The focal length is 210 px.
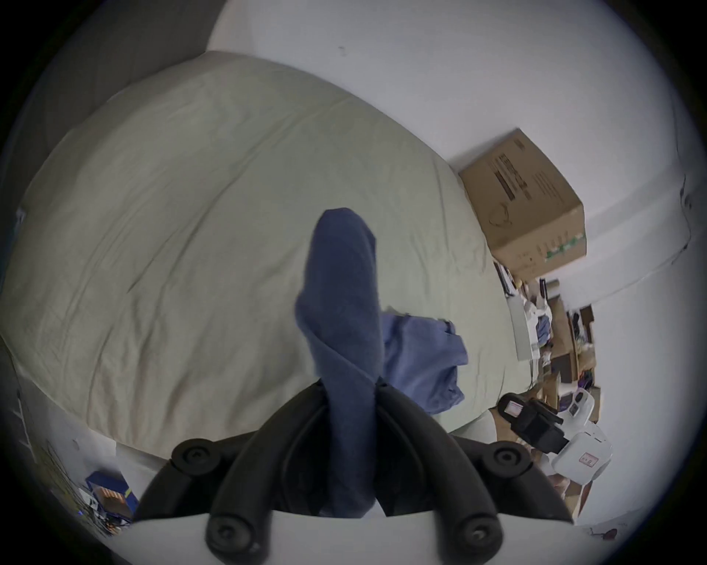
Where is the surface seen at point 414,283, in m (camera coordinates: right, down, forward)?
(0.116, -0.001, 0.393)

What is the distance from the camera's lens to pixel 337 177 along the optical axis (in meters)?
0.383

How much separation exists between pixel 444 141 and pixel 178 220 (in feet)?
3.922

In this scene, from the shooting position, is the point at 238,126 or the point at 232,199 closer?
the point at 232,199

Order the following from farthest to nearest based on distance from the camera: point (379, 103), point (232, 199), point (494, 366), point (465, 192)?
point (465, 192) → point (379, 103) → point (494, 366) → point (232, 199)

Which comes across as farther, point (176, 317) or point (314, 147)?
point (314, 147)

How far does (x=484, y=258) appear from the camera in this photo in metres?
0.699

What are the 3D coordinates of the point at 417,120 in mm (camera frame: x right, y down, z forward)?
(312, -801, 791)

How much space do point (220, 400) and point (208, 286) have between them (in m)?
0.125

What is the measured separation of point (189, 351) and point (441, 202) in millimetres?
753

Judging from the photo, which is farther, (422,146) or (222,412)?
(422,146)

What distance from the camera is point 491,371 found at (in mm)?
468

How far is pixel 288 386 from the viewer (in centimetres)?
21.1

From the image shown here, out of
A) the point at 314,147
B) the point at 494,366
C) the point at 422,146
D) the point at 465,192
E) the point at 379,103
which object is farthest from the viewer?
the point at 465,192

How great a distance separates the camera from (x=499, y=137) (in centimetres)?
78.5

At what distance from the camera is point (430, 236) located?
1.631 ft

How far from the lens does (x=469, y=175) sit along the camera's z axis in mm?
987

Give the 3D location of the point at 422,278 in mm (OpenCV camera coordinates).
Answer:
(139, -11, 413)

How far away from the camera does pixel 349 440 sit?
7.0 cm

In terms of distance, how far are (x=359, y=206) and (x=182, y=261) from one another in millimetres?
313

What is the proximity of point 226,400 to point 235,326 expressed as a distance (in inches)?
3.23

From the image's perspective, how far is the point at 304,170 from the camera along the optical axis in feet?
1.121

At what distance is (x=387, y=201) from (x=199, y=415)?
1.634 ft
